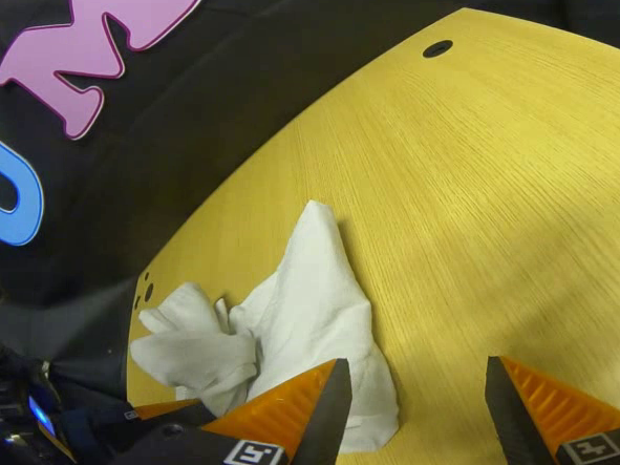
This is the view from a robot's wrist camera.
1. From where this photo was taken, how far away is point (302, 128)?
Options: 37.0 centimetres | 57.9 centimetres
57.9 centimetres
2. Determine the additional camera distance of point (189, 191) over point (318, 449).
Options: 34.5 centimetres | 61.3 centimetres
61.3 centimetres
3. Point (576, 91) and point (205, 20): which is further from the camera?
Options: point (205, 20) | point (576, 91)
point (205, 20)
